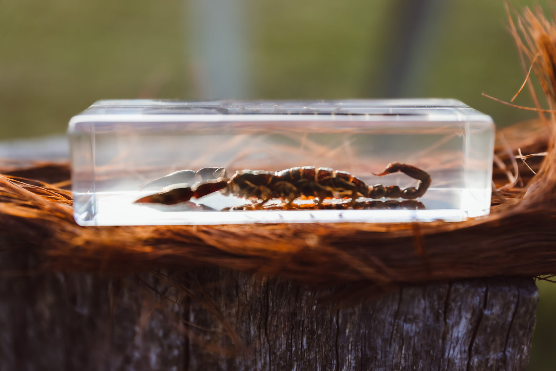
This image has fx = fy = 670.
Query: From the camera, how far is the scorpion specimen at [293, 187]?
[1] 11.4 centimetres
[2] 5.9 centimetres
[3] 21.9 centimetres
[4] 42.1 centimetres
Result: 1
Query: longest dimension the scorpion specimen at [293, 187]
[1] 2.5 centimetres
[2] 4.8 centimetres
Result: 2
